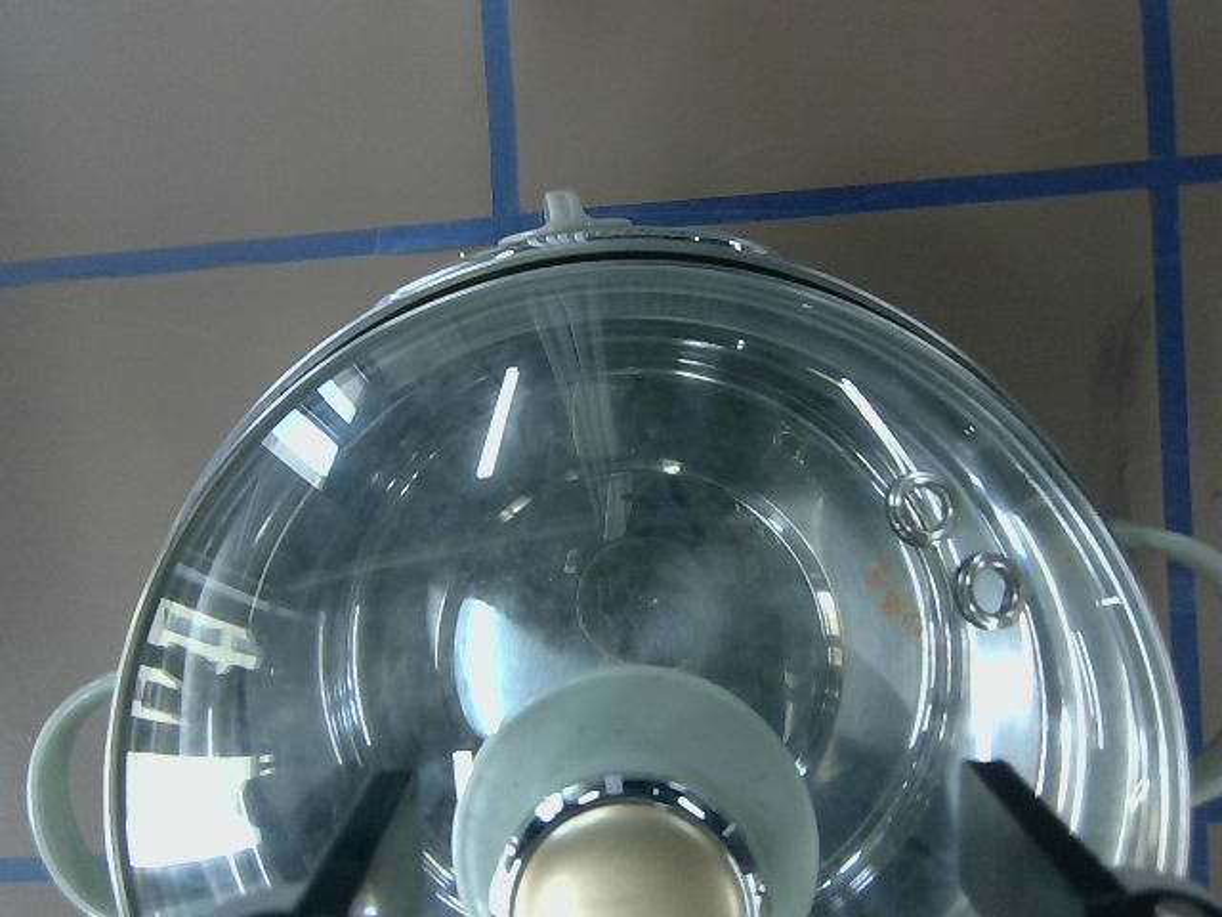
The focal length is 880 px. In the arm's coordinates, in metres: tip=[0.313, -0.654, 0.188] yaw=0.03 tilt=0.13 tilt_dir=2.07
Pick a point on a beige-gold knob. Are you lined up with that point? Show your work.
Beige-gold knob: at (634, 858)
Going straight down, the gripper lands at: (682, 784)
Error right in the image: about -0.008 m
Error up in the image: about -0.006 m
Image right, in the arm's axes = (cos(yaw), sin(yaw)) = (cos(0.03), sin(0.03)) = (1.000, 0.030)
Image up, in the arm's axes = (-sin(yaw), cos(yaw)) = (-0.030, 1.000)
Move = error right * image right + error up * image up = -0.008 * (1.000, 0.030) + (-0.006) * (-0.030, 1.000) = (-0.008, -0.006) m
Target = tip + move = (0.313, -0.654) + (-0.008, -0.006) = (0.305, -0.660) m
Length of the move = sqrt((-0.008)^2 + (-0.006)^2) = 0.010 m
Lined up (within 0.02 m)? 0.010 < 0.02, so yes
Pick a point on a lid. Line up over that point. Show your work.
Lid: at (468, 520)
Going straight down, the gripper lands at: (682, 784)
Error right in the image: about -0.052 m
Error up in the image: about 0.047 m
Image right, in the arm's axes = (cos(yaw), sin(yaw)) = (cos(0.03), sin(0.03)) = (1.000, 0.030)
Image up, in the arm's axes = (-sin(yaw), cos(yaw)) = (-0.030, 1.000)
Move = error right * image right + error up * image up = -0.052 * (1.000, 0.030) + 0.047 * (-0.030, 1.000) = (-0.053, 0.045) m
Target = tip + move = (0.313, -0.654) + (-0.053, 0.045) = (0.260, -0.609) m
Length of the move = sqrt((-0.053)^2 + 0.045^2) = 0.070 m
Lined up before the move (within 0.02 m)? 0.070 >= 0.02, so no
